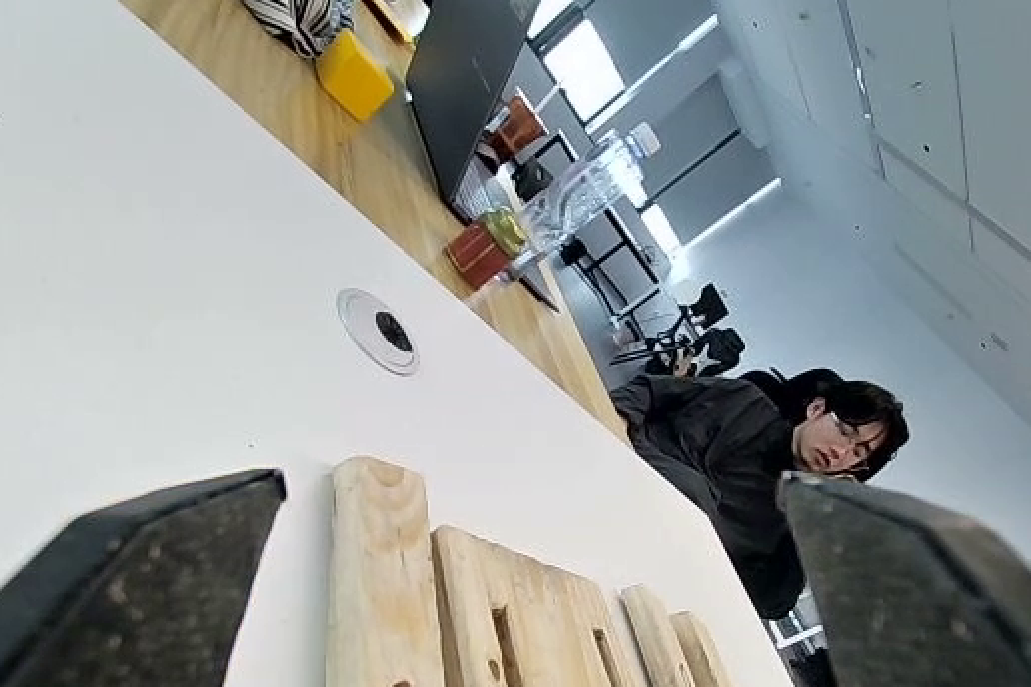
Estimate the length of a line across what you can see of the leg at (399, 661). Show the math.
Real size ~ 3.7 cm
Edges: (326, 661), (440, 661)
Apparent size = 440 - 326 = 114 px
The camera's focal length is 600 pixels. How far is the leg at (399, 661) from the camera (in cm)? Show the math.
Distance from the camera = focal length * real size / apparent size = 600 * 3.7 / 114 = 19.5 cm
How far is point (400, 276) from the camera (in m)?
0.425
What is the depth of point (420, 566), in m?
0.225
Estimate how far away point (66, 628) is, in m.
0.053
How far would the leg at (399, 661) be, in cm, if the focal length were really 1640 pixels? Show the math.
Distance from the camera = focal length * real size / apparent size = 1640 * 3.7 / 114 = 53.2 cm
